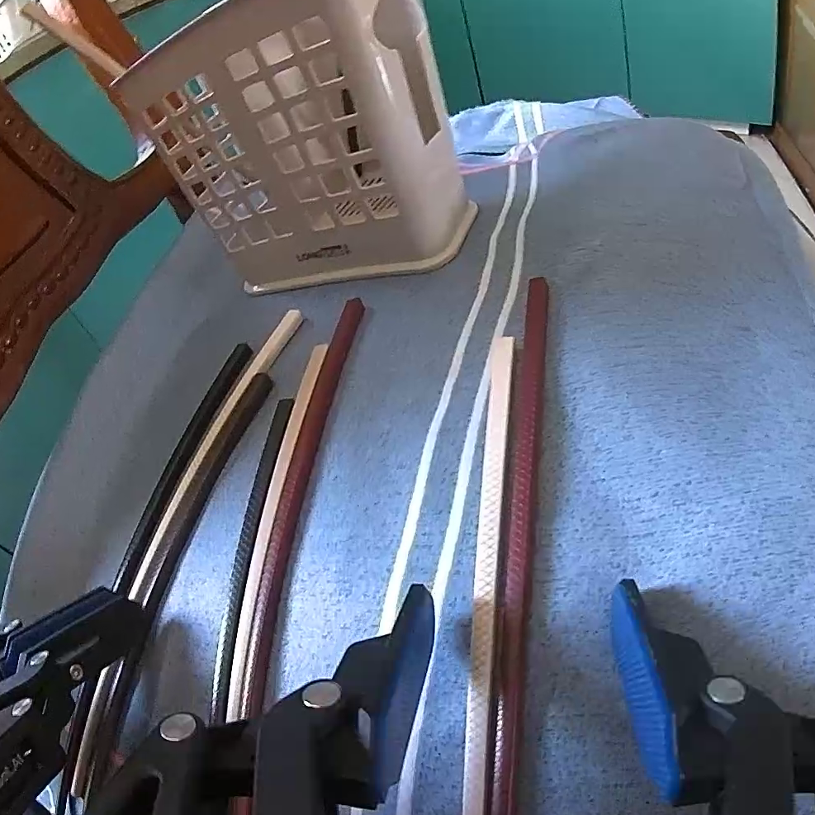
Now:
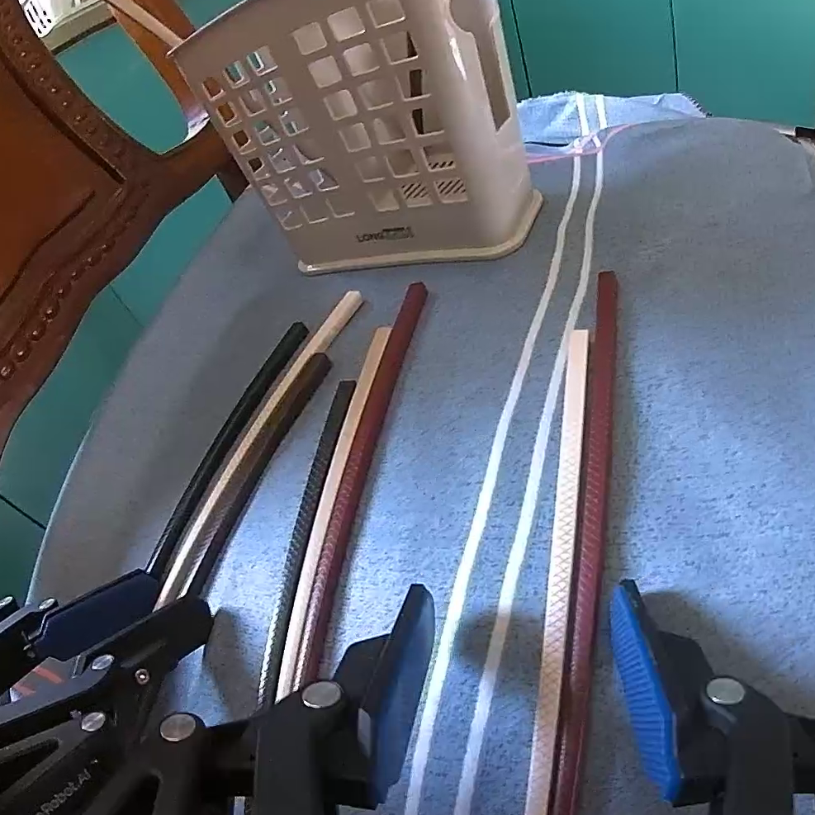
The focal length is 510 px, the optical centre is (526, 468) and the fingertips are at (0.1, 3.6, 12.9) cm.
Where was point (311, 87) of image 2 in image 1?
[246, 112]
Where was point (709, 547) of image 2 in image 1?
[634, 548]
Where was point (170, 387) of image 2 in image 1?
[126, 411]
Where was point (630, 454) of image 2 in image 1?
[555, 458]
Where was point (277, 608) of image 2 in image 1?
[225, 622]
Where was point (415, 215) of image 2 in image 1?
[351, 232]
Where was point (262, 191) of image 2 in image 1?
[207, 214]
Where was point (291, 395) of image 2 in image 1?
[236, 415]
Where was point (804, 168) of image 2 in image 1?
[738, 163]
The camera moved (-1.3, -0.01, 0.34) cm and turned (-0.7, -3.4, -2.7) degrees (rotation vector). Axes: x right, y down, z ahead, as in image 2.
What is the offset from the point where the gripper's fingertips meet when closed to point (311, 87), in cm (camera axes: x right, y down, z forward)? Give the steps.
Same point in image 1: (246, 112)
Lens distortion: too large to triangulate
Estimated depth ≈ 15.1 cm
Right of the camera ≈ -8.8 cm
Down from the camera ≈ -15.6 cm
From the fingertips = (right, down, depth) - fingertips = (-8.8, -15.6, 15.1) - (0.1, 3.6, 12.9) = (-8.9, -19.2, 2.2) cm
If I closed now, would that point be between the fingertips? no
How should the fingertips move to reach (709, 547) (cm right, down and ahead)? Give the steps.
Same point in image 1: (634, 548)
Lens distortion: too large to triangulate
Estimated depth ≈ 12.9 cm
Right of the camera ≈ 4.9 cm
Down from the camera ≈ 2.1 cm
From the fingertips = (right, down, depth) - fingertips = (4.9, 2.1, 12.9) - (0.1, 3.6, 12.9) = (4.8, -1.5, 0.0) cm
If I closed now, would that point be between the fingertips? maybe
